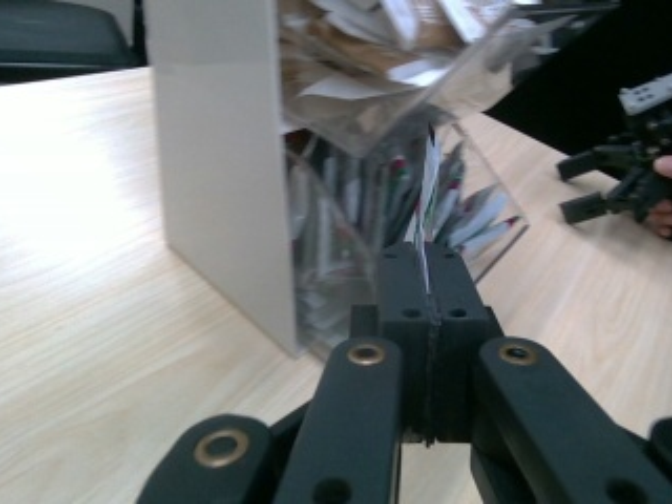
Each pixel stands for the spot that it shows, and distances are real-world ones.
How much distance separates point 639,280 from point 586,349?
130mm

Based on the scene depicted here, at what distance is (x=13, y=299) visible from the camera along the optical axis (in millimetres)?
265

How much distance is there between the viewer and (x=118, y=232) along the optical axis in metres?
0.319

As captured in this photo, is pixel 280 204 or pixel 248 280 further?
pixel 248 280

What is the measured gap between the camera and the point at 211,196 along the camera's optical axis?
9.88 inches

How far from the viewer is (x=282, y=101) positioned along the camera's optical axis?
0.197 metres

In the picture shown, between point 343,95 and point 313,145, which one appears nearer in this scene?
point 343,95

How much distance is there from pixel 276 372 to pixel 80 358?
0.328ft

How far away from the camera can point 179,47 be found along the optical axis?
0.218 metres

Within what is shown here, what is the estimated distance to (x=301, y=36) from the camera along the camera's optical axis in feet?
0.588

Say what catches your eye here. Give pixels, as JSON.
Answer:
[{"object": "sachet", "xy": [429, 198]}]

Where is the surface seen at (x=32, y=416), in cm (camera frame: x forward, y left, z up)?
(22.0, 13.9, -7.6)

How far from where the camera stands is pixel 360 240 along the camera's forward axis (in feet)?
0.644

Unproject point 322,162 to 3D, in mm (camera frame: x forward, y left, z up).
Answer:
(215, 6, 42)

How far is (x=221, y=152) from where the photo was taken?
0.229 meters

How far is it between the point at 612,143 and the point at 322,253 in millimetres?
418

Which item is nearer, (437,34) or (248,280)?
(437,34)

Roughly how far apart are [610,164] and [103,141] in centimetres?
49.4
